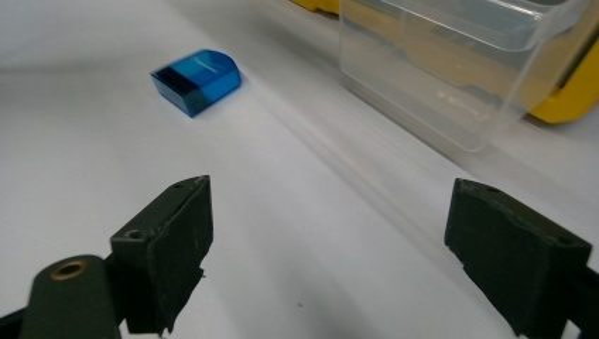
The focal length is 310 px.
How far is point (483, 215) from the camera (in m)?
0.080
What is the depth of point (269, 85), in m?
0.261
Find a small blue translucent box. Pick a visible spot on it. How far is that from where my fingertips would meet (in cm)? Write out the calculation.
Where the fingertips would meet: pixel (323, 193), depth ≈ 11.2 cm
Small blue translucent box: pixel (201, 78), depth ≈ 24.6 cm
Forward = object depth − fingertip depth = 24.6 − 11.2 = 13.4 cm
Right of the fingertips ≈ -8.7 cm
Down from the fingertips ≈ -8.2 cm
Straight-line distance = √(forward² + right² + down²) = √(13.4² + (-8.7)² + (-8.2)²) = 18.0 cm
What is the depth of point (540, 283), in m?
0.063
